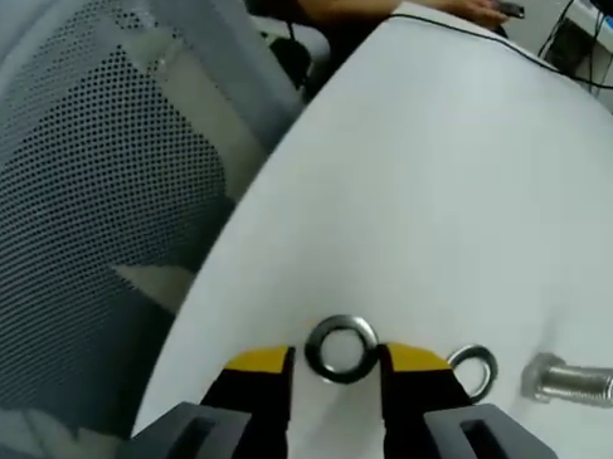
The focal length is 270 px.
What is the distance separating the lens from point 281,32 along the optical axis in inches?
17.22

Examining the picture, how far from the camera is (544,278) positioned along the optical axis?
0.116 m

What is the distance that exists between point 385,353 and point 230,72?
18.4 centimetres

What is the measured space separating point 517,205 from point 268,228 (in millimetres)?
160

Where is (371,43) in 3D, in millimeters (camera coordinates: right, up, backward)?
(58, 177, -203)

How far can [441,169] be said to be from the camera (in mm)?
150

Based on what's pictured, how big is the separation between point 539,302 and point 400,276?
95 mm

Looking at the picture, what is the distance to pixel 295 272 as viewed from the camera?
140 millimetres

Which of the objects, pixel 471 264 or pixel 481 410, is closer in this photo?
pixel 481 410

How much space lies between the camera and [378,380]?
11.5cm

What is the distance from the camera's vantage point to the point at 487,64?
18.3cm

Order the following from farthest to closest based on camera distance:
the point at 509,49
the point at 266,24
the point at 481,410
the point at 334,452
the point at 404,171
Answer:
the point at 266,24 → the point at 509,49 → the point at 404,171 → the point at 334,452 → the point at 481,410

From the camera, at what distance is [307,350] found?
124 millimetres

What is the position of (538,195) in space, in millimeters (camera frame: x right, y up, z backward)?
(161, 24, -134)

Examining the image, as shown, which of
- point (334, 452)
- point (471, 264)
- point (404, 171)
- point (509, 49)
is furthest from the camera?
point (509, 49)

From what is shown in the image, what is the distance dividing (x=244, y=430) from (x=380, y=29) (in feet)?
1.038

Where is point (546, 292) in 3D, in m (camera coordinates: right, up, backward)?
(0.148, -0.040, -0.112)

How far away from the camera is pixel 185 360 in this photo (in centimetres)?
13.0

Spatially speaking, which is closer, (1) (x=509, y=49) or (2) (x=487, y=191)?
(2) (x=487, y=191)

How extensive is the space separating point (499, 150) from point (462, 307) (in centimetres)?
11.7

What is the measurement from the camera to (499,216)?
0.134m

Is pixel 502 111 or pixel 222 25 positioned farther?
pixel 502 111

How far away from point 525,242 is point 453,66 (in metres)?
0.169
